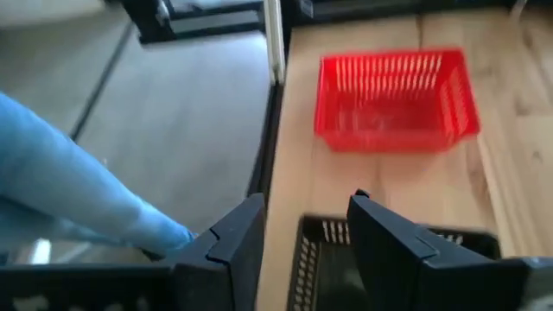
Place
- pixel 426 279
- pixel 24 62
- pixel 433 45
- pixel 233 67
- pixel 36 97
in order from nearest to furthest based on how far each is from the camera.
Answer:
pixel 426 279 < pixel 433 45 < pixel 233 67 < pixel 36 97 < pixel 24 62

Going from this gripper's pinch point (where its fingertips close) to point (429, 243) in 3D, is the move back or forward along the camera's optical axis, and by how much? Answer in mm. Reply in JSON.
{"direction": "back", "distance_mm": 44}

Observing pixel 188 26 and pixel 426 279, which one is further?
pixel 188 26

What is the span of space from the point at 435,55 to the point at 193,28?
14.83 inches

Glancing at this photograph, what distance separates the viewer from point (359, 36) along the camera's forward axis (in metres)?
0.417

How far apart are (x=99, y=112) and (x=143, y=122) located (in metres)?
0.365

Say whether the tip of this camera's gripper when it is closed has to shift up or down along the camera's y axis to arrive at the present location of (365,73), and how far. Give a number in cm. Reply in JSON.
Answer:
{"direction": "up", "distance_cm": 11.6}

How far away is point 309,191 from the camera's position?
318 mm

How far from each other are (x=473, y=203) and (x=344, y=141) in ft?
0.462

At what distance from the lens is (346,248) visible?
0.279m

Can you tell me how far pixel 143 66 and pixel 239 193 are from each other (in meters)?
1.224

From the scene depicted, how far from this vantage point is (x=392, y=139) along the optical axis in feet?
0.932

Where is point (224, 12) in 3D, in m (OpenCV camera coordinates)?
(-0.097, -0.241, 0.470)

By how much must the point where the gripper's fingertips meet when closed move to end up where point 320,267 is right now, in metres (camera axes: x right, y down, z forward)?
(0.028, 0.092, 0.167)

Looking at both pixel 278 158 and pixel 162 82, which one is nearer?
pixel 278 158

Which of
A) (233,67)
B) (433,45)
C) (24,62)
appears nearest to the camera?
(433,45)

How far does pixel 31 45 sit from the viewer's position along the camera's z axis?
2263 millimetres

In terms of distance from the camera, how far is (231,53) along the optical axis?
170.3 cm

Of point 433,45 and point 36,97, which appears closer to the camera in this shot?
point 433,45

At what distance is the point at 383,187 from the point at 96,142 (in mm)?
1714

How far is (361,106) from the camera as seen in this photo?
1.158 feet

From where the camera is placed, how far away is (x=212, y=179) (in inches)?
50.18

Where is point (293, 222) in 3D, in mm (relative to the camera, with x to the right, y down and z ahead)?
(13, 73, 305)

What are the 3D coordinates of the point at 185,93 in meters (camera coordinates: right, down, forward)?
(-0.555, -0.355, 1.607)

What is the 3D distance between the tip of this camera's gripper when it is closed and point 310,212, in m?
0.203

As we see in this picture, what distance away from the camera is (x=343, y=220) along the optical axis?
9.83 inches

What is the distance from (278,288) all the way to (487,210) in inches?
8.58
